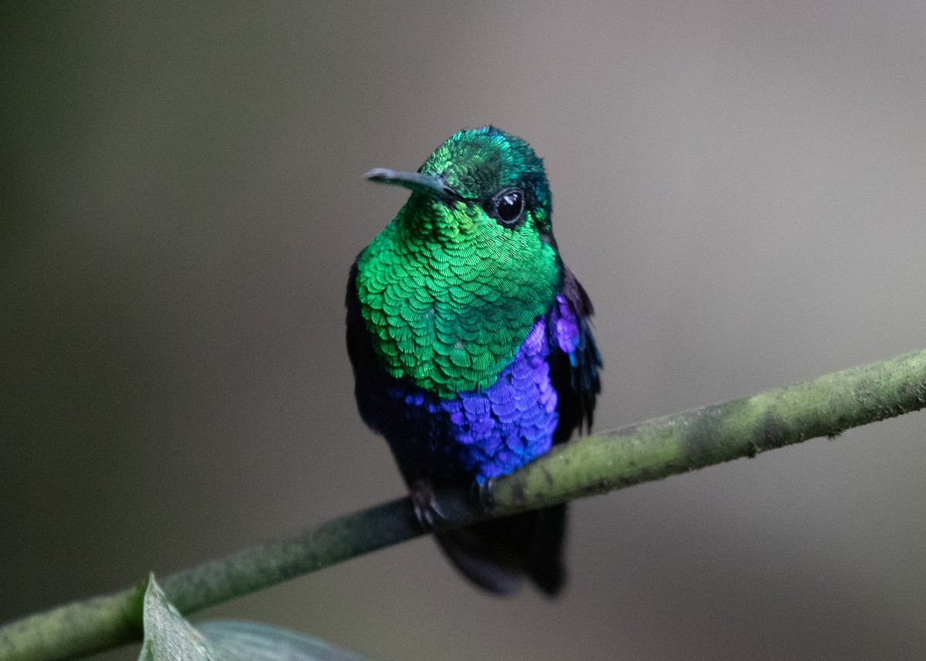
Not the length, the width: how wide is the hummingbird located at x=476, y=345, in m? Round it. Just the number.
0.04
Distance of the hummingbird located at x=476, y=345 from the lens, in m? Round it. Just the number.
0.21
